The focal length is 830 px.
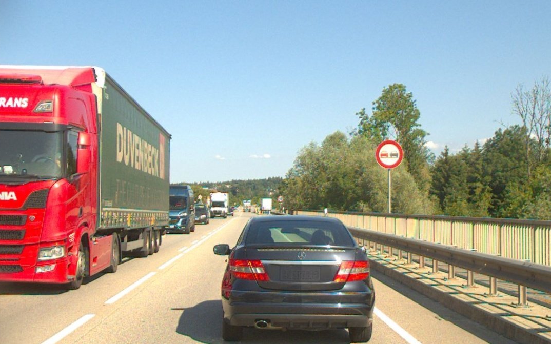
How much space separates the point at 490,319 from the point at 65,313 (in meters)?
5.81

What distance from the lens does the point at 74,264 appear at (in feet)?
48.1

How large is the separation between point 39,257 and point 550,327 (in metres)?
8.52

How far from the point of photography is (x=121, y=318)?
11132mm

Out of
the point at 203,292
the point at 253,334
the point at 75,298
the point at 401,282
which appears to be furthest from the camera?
the point at 401,282

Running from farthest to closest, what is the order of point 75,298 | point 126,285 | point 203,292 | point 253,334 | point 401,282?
point 401,282, point 126,285, point 203,292, point 75,298, point 253,334

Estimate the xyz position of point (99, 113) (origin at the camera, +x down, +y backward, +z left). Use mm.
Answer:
(-1113, -16590, 3509)

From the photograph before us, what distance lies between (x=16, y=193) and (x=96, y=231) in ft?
8.43

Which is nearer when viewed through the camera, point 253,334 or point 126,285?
point 253,334

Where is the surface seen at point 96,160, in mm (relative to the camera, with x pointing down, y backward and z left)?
(-219, -16242, 3510)

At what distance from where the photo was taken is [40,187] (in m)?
14.0

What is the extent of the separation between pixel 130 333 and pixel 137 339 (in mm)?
465

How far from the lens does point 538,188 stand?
50556 millimetres

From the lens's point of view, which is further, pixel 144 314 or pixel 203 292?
pixel 203 292

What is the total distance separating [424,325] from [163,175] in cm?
1814

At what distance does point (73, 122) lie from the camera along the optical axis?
14478mm

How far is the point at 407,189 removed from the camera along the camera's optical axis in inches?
3083

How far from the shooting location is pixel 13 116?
1417 centimetres

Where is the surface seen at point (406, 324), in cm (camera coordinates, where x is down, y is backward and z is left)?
(188, -1064, -169)

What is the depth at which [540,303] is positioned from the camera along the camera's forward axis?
36.7 feet

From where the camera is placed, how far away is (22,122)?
1405 centimetres

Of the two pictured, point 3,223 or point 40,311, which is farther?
point 3,223

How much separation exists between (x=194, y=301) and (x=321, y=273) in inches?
213
